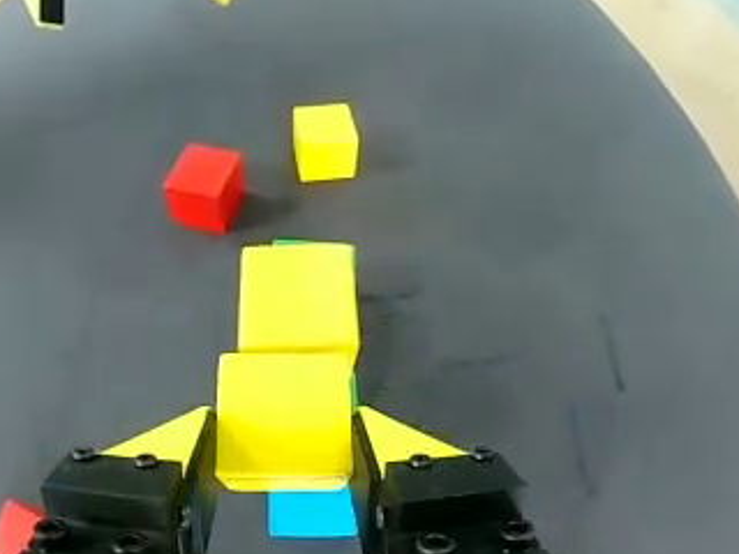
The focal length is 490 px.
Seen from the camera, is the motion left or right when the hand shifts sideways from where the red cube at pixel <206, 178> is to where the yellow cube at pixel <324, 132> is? right
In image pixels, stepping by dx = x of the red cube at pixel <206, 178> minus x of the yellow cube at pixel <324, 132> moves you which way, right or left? left
